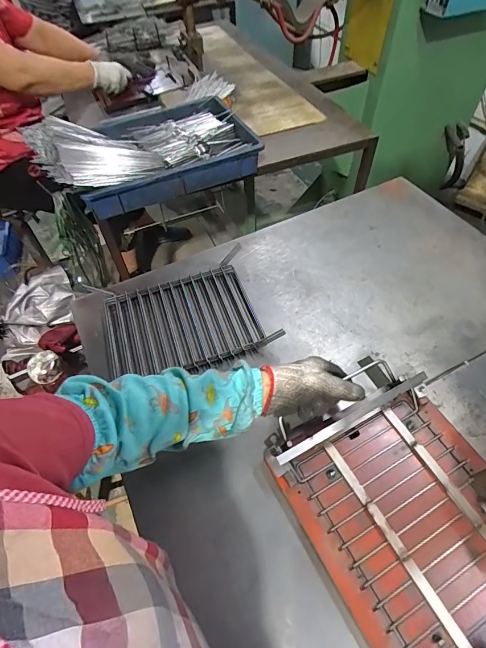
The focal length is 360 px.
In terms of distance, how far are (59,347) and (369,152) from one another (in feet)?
3.222

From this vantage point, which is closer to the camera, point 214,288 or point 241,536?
point 241,536

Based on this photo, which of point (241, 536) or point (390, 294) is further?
point (390, 294)

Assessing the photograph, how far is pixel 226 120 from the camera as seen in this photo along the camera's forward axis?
93.9cm

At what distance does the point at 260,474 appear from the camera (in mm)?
480

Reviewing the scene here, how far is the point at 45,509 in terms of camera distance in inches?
9.08

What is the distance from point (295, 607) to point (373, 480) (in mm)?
167

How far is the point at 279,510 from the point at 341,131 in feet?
3.243

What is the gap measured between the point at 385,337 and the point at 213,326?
11.85 inches

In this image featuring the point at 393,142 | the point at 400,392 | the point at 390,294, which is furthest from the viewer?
the point at 393,142

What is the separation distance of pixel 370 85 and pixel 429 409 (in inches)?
57.25

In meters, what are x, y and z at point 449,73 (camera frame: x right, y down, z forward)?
(0.856, -1.038, 1.491)

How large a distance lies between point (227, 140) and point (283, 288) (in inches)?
18.99

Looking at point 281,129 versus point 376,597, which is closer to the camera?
point 376,597

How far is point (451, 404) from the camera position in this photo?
0.530 m

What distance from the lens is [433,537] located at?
41.6 cm

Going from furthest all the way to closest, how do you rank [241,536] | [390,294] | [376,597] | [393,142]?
1. [393,142]
2. [390,294]
3. [241,536]
4. [376,597]

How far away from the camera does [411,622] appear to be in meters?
0.373

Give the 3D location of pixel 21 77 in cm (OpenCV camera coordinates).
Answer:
(-60.7, -67.6, 98.4)

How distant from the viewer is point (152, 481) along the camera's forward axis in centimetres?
48.0

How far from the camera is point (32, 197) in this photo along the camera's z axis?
109.1cm

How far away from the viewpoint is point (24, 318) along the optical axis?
747 mm

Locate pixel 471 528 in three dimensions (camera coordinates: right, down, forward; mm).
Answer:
(265, 237, 416)
